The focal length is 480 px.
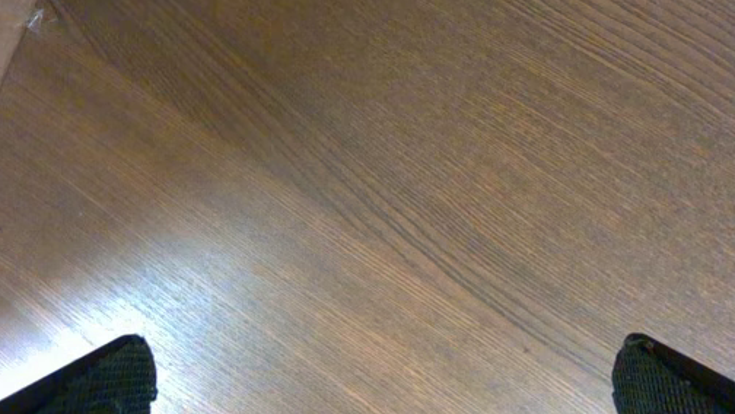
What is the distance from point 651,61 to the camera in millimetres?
265

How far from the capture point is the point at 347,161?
1.038ft

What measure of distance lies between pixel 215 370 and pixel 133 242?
0.11m

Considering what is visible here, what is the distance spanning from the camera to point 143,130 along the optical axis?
13.85 inches

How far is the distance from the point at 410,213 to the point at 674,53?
18.3 centimetres

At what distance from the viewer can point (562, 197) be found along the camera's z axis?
0.29 metres

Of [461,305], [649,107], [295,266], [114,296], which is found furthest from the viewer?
[114,296]

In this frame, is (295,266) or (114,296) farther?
(114,296)

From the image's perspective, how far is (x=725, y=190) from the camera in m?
0.26

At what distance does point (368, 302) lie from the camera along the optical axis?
0.33m

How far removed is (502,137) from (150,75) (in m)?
0.25

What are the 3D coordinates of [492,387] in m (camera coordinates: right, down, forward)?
(0.082, 0.118, 0.311)

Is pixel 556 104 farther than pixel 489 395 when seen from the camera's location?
No

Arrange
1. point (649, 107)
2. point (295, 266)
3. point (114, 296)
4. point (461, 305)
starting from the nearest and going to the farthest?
point (649, 107)
point (461, 305)
point (295, 266)
point (114, 296)

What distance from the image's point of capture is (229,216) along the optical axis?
343mm

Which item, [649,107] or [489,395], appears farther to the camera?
[489,395]

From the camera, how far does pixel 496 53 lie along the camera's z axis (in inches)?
11.23

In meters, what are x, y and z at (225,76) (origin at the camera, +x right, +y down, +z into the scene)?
(-0.098, -0.091, 0.331)

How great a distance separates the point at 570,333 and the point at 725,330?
3.47 inches

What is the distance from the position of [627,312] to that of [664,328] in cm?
2.3

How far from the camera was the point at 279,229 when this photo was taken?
33.5 cm

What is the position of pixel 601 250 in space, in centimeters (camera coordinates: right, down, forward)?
(14.4, 2.6, 28.4)

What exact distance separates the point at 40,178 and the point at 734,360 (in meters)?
0.50
